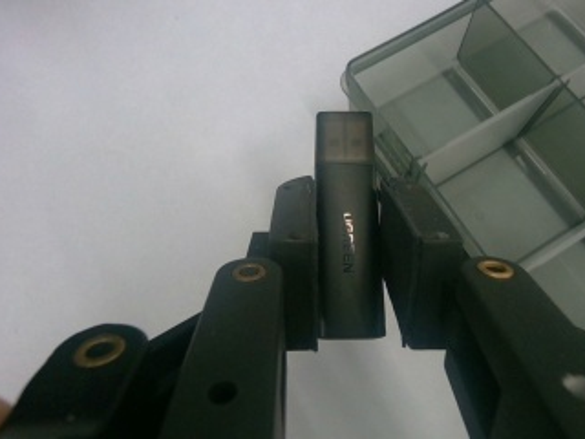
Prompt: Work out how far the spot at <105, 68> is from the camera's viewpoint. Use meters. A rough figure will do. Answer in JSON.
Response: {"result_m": 0.22}

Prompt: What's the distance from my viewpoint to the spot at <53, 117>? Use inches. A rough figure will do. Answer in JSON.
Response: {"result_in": 8}

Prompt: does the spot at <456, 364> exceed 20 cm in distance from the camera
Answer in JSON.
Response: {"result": false}

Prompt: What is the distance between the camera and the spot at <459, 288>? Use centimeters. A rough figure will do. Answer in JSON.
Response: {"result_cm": 7}

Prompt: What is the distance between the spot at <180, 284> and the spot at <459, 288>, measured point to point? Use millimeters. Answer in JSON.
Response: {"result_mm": 133}

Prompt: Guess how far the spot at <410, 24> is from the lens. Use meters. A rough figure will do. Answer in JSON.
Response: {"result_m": 0.20}

